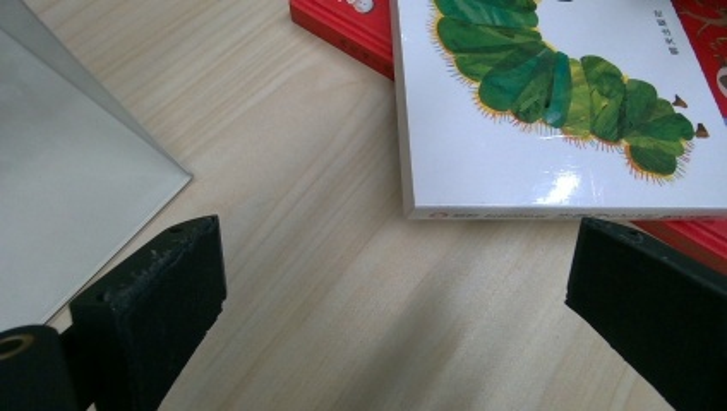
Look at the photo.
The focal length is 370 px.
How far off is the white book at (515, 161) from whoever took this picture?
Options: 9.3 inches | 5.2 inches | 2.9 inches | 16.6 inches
5.2 inches
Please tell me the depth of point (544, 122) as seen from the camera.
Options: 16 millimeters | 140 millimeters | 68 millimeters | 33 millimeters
140 millimeters
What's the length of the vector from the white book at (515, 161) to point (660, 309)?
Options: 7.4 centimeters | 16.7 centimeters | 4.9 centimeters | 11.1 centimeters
7.4 centimeters
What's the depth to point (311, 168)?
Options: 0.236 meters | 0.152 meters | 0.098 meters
0.152 meters
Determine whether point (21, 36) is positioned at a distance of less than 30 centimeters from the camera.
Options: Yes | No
Yes
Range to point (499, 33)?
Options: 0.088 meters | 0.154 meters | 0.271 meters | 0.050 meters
0.154 meters
